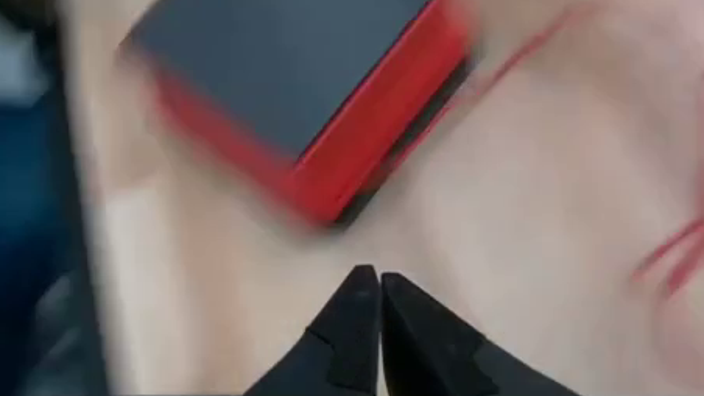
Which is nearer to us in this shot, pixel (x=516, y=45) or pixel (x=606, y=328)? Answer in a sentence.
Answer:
Pixel (x=606, y=328) is nearer the lens.
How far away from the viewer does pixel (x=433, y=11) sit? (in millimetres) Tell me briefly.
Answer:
Roughly 179 millimeters from the viewpoint.
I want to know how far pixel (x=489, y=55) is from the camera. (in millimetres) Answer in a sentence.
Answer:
It's about 221 millimeters away.
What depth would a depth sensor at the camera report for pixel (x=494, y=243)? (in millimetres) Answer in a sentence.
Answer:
It's 197 millimeters away.
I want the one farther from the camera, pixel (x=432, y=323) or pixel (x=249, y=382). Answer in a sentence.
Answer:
That would be pixel (x=249, y=382).
